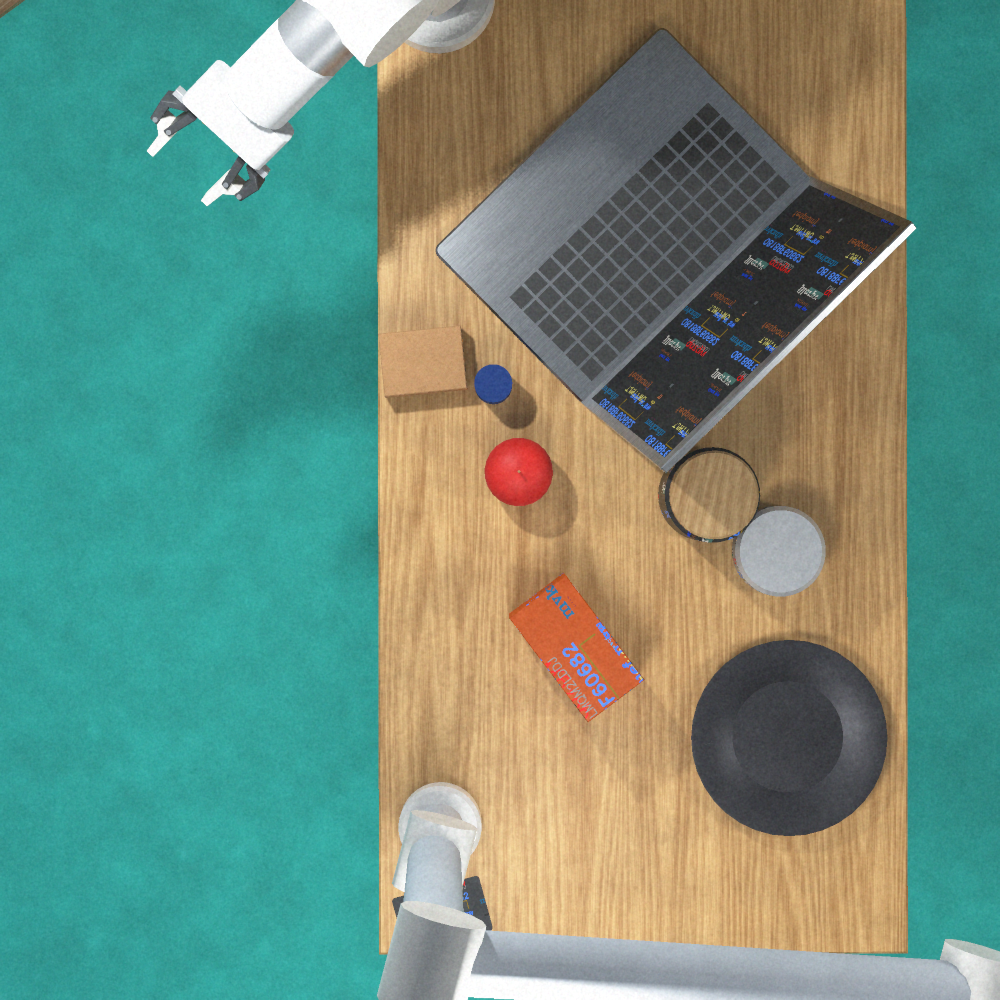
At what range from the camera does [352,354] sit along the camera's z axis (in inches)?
111.64

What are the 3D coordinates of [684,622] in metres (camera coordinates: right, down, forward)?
(0.176, 0.117, 1.996)

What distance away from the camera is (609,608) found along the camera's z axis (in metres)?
1.996

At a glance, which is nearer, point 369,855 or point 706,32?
point 706,32

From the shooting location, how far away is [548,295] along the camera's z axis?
1.983 meters

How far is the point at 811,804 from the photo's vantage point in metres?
1.986

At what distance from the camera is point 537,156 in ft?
6.509

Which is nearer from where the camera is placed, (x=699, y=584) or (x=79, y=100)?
(x=699, y=584)

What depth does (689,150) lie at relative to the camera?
6.506 ft

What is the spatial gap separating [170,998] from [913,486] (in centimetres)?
122.0

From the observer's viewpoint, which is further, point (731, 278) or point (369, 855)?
point (369, 855)

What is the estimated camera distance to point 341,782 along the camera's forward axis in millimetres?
2836

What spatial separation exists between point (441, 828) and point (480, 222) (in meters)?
0.579

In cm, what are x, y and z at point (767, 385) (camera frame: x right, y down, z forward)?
(25.4, -10.9, 199.6)

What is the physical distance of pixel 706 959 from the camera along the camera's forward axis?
1.486 metres

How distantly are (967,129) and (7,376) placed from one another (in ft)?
4.395

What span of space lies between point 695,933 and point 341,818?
0.930 meters

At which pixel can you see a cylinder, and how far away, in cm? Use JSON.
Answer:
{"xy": [493, 384], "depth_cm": 195.4}
